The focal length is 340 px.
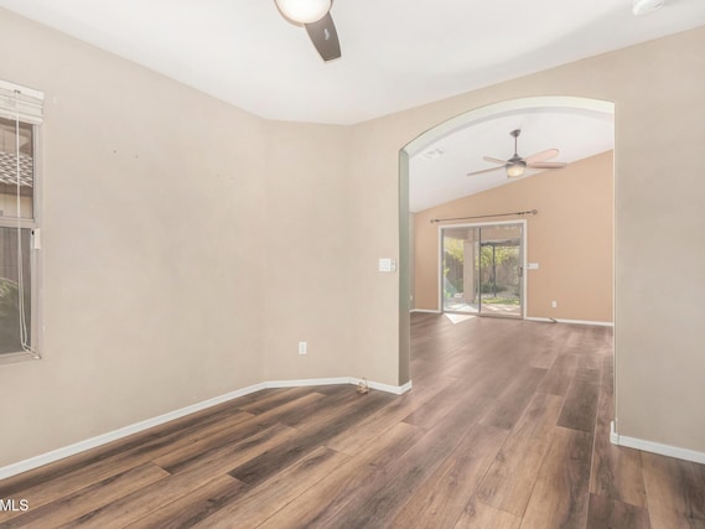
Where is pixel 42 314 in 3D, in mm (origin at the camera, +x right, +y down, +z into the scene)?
(-1890, 301, 2000)

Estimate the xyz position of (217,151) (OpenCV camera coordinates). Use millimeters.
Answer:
(-1207, -1003, 2992)

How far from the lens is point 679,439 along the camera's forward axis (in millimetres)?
2267

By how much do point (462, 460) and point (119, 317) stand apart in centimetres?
249

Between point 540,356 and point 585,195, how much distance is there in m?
4.34

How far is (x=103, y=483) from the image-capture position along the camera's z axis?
6.03 ft

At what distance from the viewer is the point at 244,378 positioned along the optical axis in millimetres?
3226

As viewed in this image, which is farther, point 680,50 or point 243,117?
point 243,117

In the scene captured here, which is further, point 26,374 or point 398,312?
point 398,312

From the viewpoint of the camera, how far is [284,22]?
205 cm

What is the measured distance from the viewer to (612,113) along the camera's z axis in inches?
99.7

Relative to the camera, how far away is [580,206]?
7.36 metres

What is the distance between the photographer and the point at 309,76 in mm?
2644

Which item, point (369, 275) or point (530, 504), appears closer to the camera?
point (530, 504)

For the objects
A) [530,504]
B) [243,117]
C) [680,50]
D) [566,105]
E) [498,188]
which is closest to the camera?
[530,504]

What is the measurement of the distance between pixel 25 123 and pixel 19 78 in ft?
0.82

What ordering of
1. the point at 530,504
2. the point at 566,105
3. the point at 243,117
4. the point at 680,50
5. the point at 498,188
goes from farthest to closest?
the point at 498,188 > the point at 243,117 > the point at 566,105 > the point at 680,50 > the point at 530,504

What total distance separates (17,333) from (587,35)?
13.0ft

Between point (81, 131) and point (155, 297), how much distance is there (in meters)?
1.22

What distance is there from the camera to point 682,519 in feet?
5.62

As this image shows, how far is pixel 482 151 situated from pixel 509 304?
13.0 feet

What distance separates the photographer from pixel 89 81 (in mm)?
2200

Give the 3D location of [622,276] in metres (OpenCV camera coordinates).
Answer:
(1.82, 0.08, 2.40)
